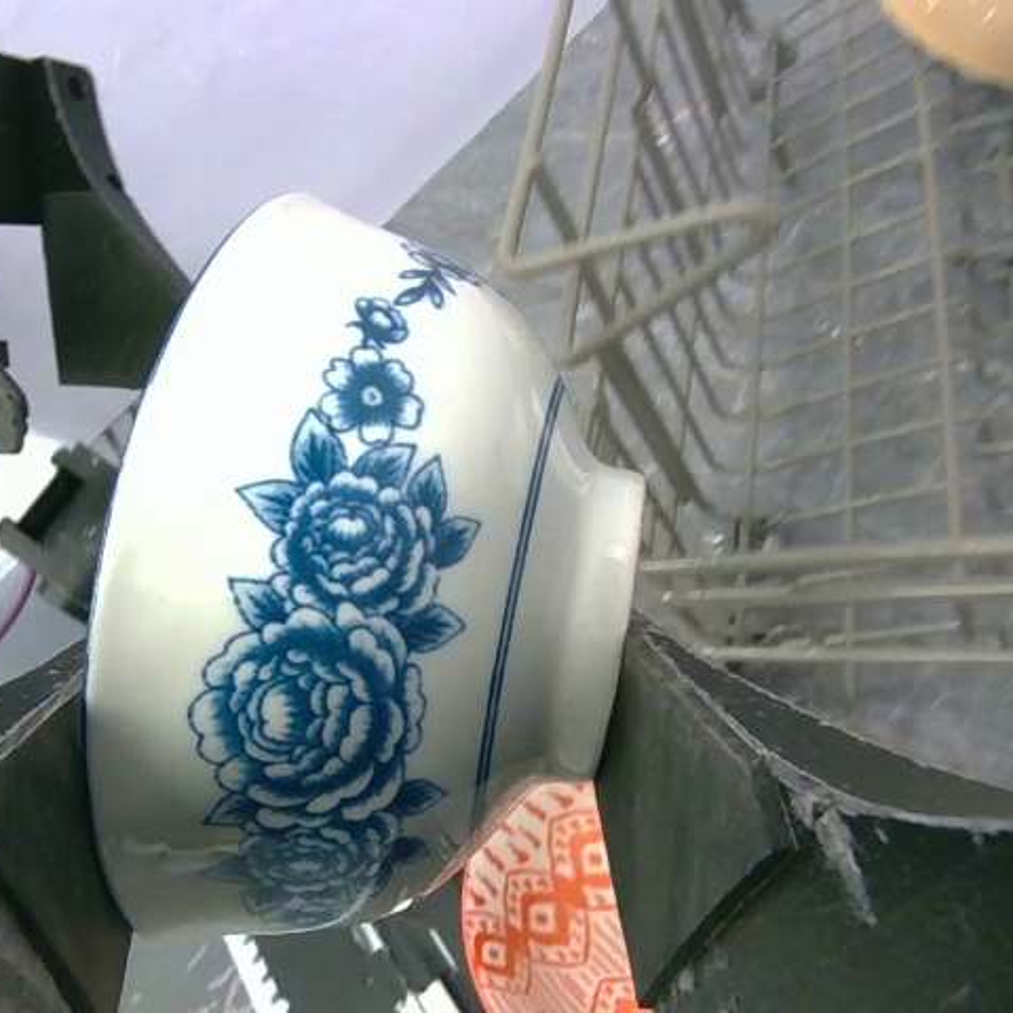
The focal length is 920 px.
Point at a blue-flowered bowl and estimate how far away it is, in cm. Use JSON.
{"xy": [361, 600], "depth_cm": 10.0}
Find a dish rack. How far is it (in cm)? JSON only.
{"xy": [779, 226], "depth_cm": 49.8}
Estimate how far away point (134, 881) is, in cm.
10.7
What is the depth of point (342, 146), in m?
0.782
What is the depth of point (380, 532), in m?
0.101
